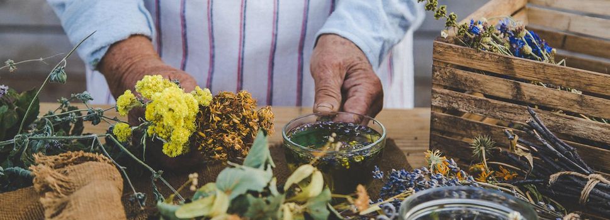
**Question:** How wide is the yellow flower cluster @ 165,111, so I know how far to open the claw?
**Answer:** roughly 3.1in

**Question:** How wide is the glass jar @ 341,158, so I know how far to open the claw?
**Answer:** roughly 4.3in

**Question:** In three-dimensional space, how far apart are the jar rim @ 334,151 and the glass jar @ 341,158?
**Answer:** roughly 0.8in

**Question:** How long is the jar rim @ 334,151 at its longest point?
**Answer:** roughly 4.4in

